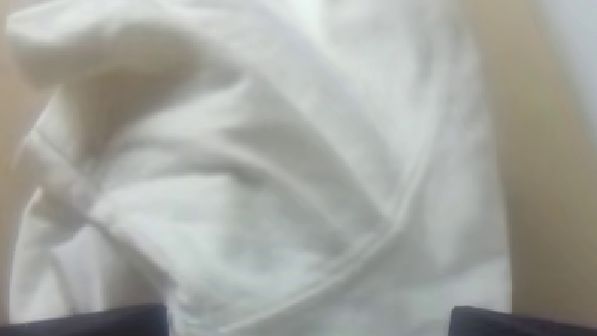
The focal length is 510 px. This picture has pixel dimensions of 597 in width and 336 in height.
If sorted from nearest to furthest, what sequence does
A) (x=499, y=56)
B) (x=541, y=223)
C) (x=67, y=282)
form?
(x=67, y=282), (x=541, y=223), (x=499, y=56)

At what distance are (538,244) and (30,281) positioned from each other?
32.0cm

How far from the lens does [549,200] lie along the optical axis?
14.53 inches

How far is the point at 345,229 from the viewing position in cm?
17.5

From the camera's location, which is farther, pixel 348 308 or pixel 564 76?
pixel 564 76

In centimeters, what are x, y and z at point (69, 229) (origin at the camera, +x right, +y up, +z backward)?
(-8.2, -2.1, -17.0)

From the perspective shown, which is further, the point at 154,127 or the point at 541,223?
the point at 541,223

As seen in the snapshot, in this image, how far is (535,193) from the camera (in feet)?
1.19

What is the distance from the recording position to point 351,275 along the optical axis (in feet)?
0.56

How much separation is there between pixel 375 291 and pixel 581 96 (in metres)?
0.62

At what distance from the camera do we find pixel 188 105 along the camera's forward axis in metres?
0.18

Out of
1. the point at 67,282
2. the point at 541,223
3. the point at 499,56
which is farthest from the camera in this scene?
the point at 499,56

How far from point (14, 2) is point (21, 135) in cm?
7.8

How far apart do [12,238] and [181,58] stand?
98 mm

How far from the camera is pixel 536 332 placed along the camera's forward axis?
0.250 feet

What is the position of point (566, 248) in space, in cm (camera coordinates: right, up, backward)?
(20.8, -6.1, -35.7)

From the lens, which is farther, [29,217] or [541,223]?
[541,223]

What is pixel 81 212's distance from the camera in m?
0.17

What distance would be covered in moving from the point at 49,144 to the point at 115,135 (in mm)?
30

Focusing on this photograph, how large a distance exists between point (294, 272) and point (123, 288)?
0.187 ft

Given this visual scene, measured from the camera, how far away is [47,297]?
16.5cm

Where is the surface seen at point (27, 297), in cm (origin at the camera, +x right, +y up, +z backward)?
(-10.2, -4.8, -16.9)

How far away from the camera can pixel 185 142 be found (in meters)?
0.17
